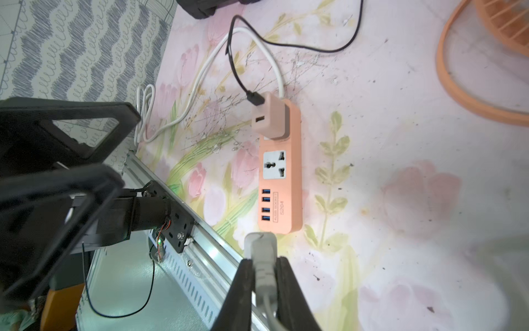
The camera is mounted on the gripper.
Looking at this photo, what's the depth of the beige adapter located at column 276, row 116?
Approximately 0.209 m
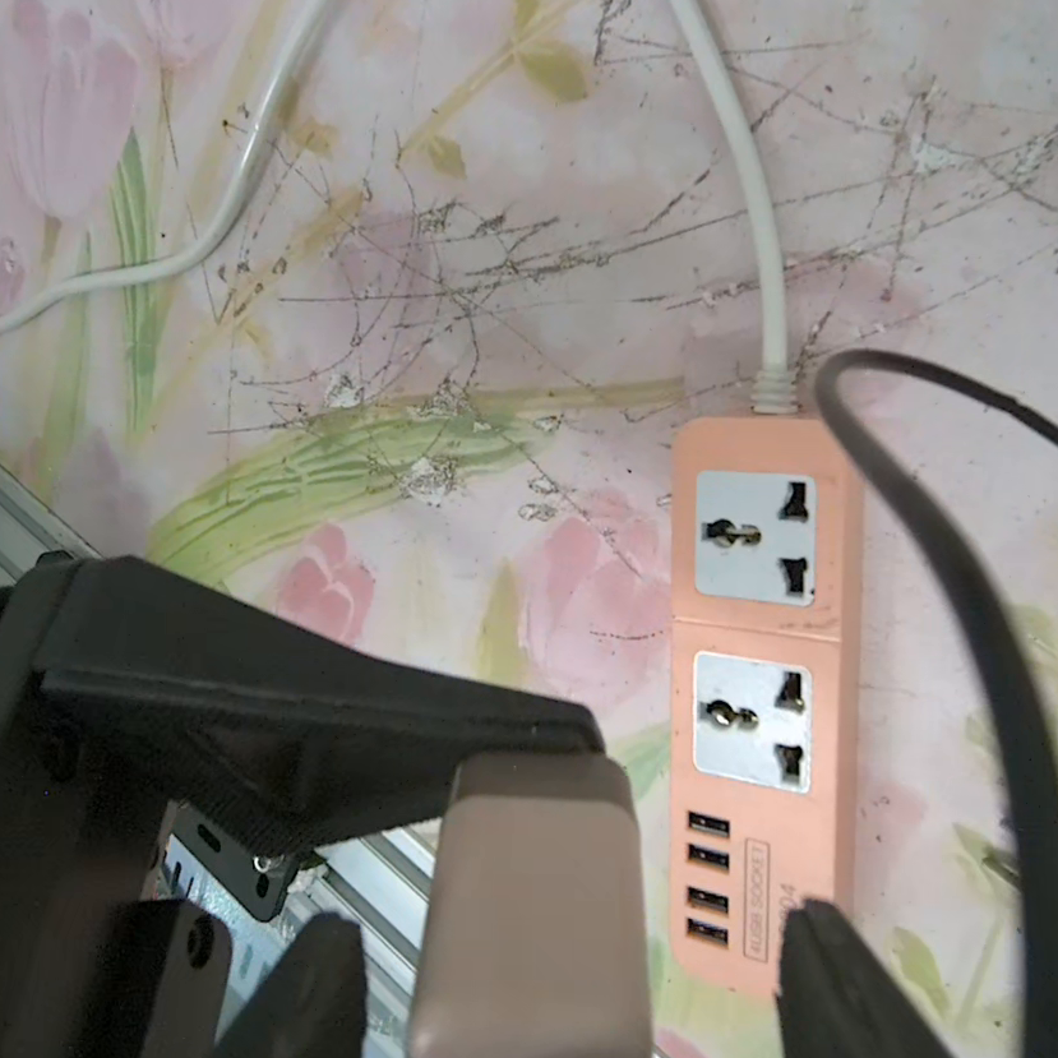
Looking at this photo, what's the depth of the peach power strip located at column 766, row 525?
Approximately 0.239 m
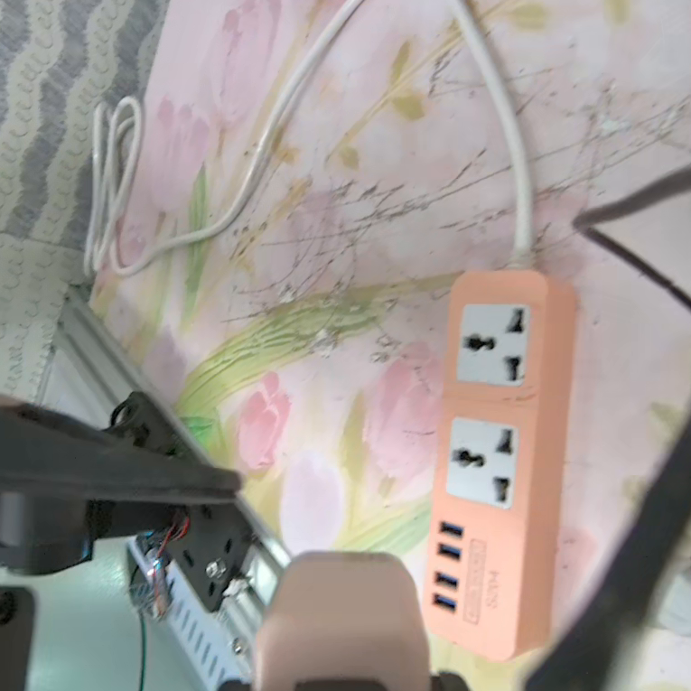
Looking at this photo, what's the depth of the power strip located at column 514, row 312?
Approximately 0.269 m
